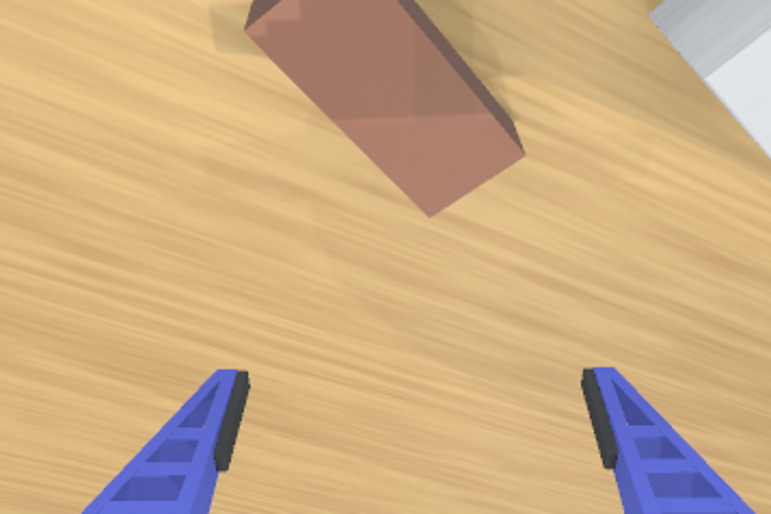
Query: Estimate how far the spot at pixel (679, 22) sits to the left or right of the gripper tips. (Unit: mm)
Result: right by 86
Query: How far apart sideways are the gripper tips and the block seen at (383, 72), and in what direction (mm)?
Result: left by 10
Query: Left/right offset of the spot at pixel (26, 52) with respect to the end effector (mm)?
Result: left by 130
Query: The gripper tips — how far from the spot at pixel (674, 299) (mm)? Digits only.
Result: 225
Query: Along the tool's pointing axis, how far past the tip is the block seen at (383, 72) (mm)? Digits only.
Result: 112
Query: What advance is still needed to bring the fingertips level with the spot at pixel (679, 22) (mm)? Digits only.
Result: 124
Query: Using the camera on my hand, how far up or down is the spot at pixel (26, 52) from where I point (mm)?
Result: up by 22
